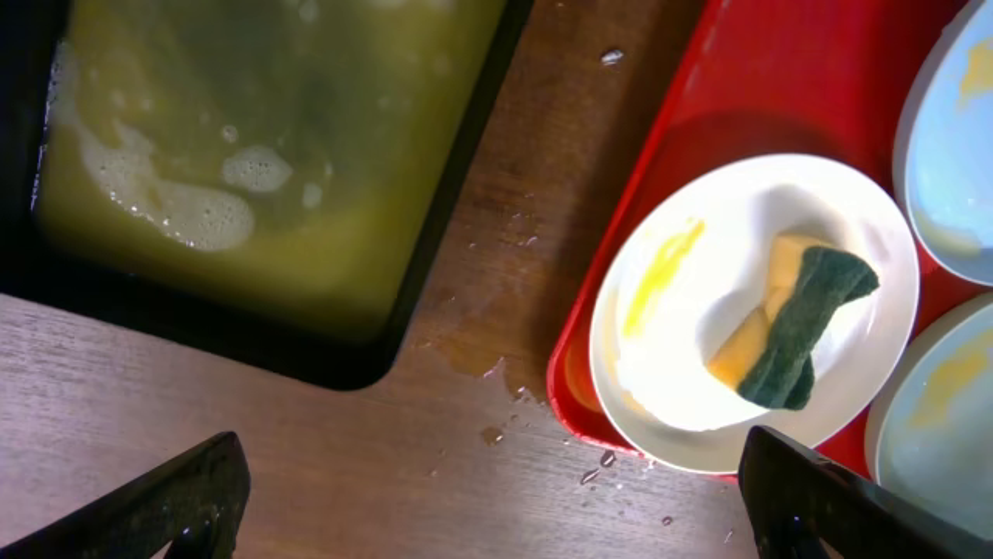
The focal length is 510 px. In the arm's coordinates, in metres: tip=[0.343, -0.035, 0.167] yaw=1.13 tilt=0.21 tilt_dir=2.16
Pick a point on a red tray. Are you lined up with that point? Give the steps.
Red tray: pixel (798, 69)
Where the gripper would land: (460, 251)
Offset right in the picture ~ 0.172 m
Offset up in the picture ~ 0.093 m
Picture right, in the arm's axes = (cos(yaw), sin(yaw)) = (cos(1.13), sin(1.13)) = (0.427, 0.904)
Picture up, in the arm's axes = (-sin(yaw), cos(yaw)) = (-0.904, 0.427)
Move = offset right * picture right + offset up * picture up = 0.172 * (0.427, 0.904) + 0.093 * (-0.904, 0.427) = (-0.011, 0.195) m
Target = tip + move = (0.343, -0.035) + (-0.011, 0.195) = (0.332, 0.160) m
Distance to move = sqrt((-0.011)**2 + 0.195**2) = 0.195 m
Lined up (within 0.02 m)? 0.195 >= 0.02, so no
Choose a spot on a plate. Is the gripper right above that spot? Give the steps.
Plate: pixel (787, 193)
Where the gripper would land: (460, 251)
Offset right in the picture ~ 0.177 m
Offset up in the picture ~ 0.031 m
Picture right, in the arm's axes = (cos(yaw), sin(yaw)) = (cos(1.13), sin(1.13)) = (0.427, 0.904)
Picture up, in the arm's axes = (-sin(yaw), cos(yaw)) = (-0.904, 0.427)
Move = offset right * picture right + offset up * picture up = 0.177 * (0.427, 0.904) + 0.031 * (-0.904, 0.427) = (0.048, 0.173) m
Target = tip + move = (0.343, -0.035) + (0.048, 0.173) = (0.391, 0.138) m
Distance to move = sqrt(0.048**2 + 0.173**2) = 0.180 m
Lined up (within 0.02 m)? 0.180 >= 0.02, so no
